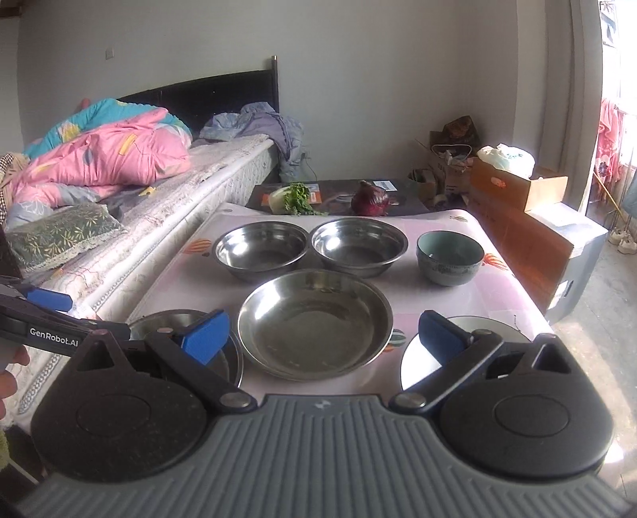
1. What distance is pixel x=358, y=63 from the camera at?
5.6 ft.
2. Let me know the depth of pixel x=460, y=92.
5.6 ft.
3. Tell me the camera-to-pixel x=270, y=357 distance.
1.1 ft.
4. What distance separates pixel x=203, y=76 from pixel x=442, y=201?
6.0 ft.
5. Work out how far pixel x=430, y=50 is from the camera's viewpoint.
5.2 ft.
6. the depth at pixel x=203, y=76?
5.8 ft.
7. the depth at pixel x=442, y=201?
5.4 ft.
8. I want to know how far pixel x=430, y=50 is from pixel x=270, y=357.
6.7 ft.
